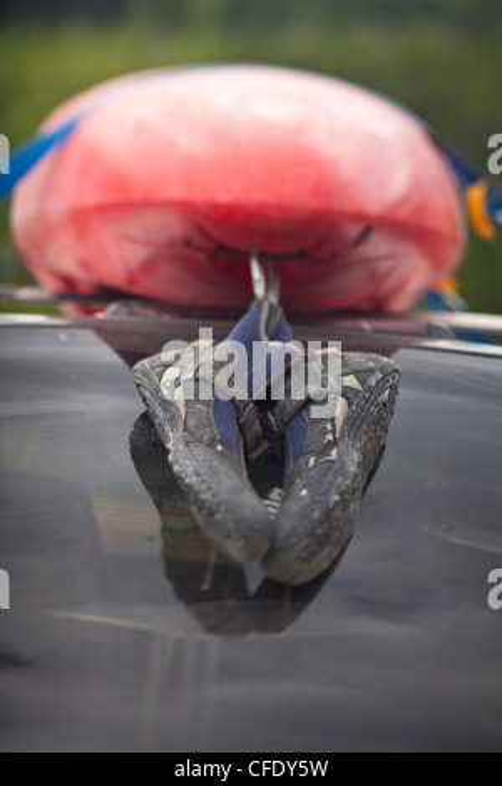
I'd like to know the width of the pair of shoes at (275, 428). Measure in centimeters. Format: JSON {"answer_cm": 21.5}
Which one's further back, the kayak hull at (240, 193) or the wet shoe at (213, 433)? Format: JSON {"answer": "kayak hull"}
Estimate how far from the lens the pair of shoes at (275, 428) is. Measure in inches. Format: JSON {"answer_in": 55.7}
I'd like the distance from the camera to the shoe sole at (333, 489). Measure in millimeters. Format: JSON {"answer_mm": 1289}
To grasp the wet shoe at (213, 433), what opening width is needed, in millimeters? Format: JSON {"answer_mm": 83}
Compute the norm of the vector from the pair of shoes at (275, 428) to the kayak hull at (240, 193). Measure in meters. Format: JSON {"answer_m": 0.684}
